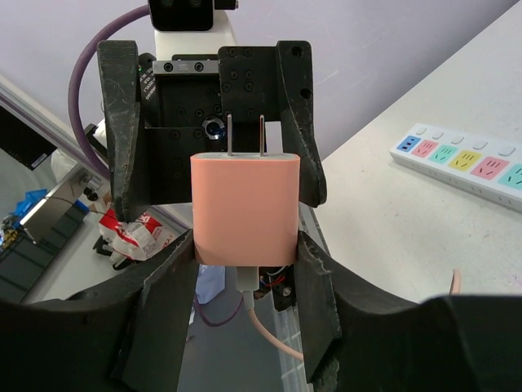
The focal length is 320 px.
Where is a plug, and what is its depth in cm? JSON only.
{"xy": [245, 192], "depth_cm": 12.1}
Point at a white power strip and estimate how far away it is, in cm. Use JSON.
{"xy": [479, 165], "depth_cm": 43.8}
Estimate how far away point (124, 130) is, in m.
0.167
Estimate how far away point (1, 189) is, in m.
2.314
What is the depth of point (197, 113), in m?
0.227
